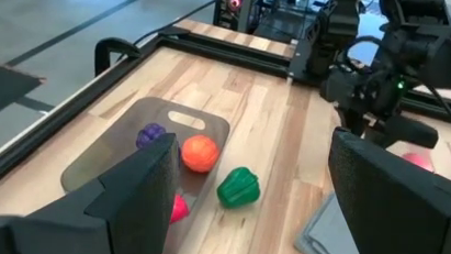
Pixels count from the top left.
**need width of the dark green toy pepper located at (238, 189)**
5.3 centimetres

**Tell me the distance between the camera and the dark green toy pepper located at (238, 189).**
44.8 centimetres

